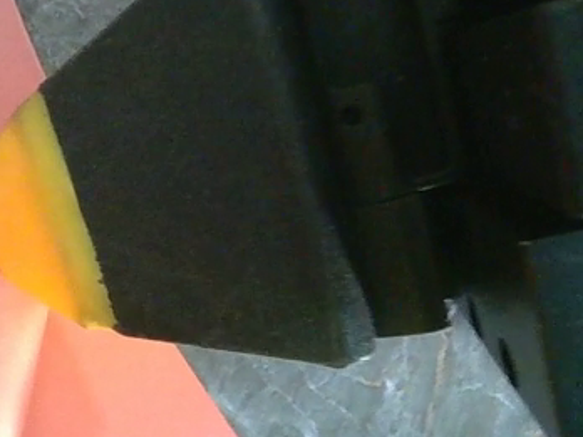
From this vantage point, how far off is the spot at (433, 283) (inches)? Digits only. 3.6
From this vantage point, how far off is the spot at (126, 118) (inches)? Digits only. 3.3
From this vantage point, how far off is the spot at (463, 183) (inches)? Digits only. 3.5
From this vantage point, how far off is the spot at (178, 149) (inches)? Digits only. 3.3
